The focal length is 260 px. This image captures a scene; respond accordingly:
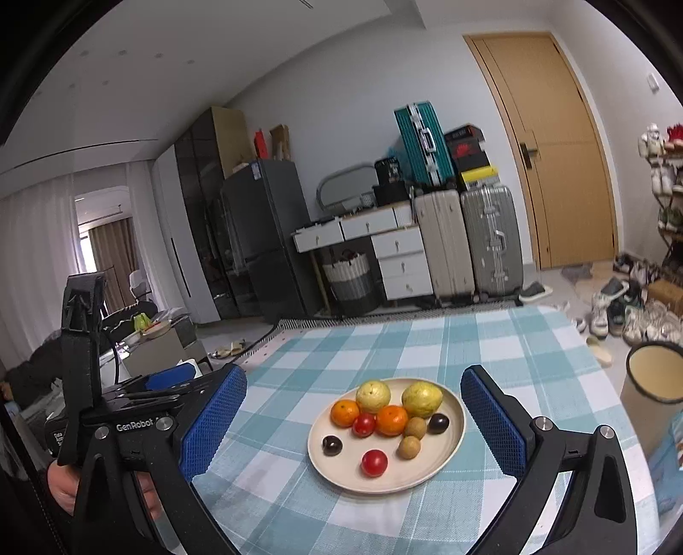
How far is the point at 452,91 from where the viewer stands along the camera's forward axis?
1.544 metres

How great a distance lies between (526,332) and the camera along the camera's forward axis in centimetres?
41.4

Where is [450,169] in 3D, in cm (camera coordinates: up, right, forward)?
(81.6, 62.9, 147.4)

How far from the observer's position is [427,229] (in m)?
1.615

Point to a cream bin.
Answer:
[654,375]

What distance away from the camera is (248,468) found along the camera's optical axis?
0.934ft

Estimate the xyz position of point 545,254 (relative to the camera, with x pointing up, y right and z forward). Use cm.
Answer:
(34.1, 160.3, 174.8)

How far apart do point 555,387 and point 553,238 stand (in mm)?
2058

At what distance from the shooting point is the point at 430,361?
0.438 m

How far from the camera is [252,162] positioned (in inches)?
72.74

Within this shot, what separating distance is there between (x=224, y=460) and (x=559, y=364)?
53.0cm

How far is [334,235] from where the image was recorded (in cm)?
184.8

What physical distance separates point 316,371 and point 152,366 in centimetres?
101.6

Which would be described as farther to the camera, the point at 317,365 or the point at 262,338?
the point at 262,338

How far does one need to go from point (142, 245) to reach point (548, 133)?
4.435 m

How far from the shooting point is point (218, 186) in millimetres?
2179

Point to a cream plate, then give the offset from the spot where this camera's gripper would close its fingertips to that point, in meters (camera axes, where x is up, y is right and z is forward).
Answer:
[341, 473], offset (-0.170, -0.015, 0.124)

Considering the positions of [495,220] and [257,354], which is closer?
[495,220]

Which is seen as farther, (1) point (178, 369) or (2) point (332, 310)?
(2) point (332, 310)
